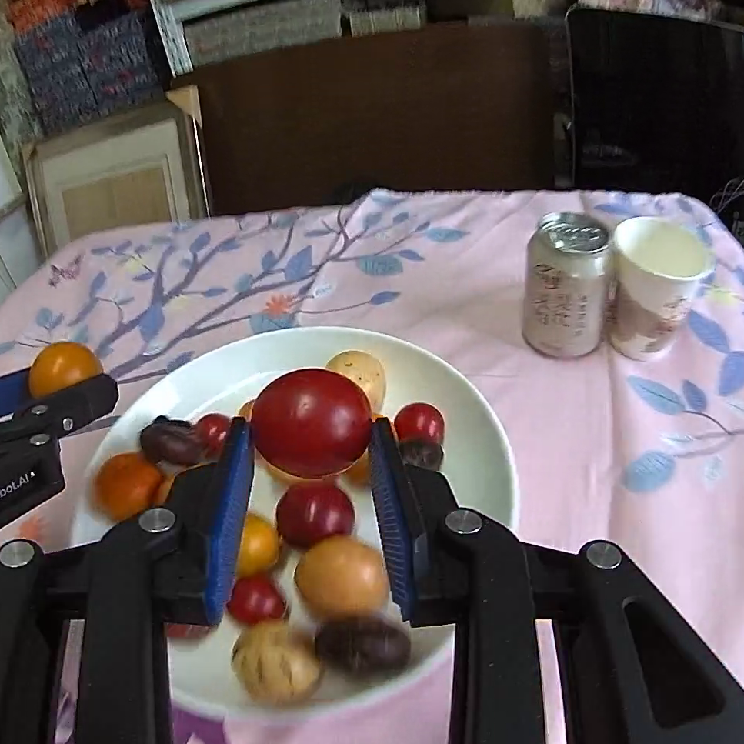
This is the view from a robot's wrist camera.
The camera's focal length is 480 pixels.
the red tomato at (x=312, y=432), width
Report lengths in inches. My estimate is 1.2 inches.
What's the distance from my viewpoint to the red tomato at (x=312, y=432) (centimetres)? Maybe 11.1 centimetres.
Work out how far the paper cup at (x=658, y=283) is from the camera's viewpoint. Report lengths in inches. The paper cup at (x=658, y=283) sits about 9.2 inches away.
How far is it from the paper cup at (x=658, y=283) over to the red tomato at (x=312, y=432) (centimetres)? Estimated: 25.1 centimetres.
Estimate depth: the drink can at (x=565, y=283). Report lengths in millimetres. Its depth is about 271 millimetres.
